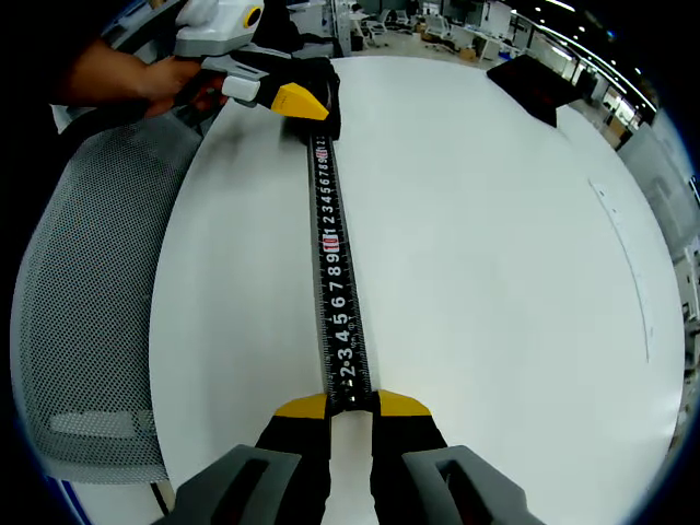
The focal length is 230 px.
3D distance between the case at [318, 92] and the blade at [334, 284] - 18.7 cm
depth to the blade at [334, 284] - 12.8 cm
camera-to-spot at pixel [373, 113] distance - 22.6 cm
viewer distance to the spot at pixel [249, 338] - 14.1 cm
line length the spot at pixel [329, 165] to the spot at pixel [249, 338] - 14.2 cm
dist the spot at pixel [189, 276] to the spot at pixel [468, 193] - 25.1 cm
